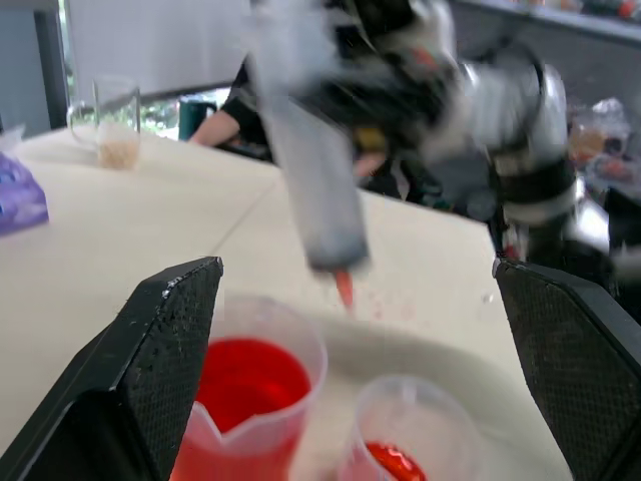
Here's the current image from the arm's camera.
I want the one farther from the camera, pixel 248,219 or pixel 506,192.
pixel 248,219

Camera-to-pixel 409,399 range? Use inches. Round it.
10 inches

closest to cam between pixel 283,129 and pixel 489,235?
pixel 283,129

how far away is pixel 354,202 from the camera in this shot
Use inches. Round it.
8 inches

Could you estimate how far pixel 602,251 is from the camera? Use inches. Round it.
13 inches

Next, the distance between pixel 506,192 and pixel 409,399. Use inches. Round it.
8 inches

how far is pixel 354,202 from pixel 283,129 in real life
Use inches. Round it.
2 inches

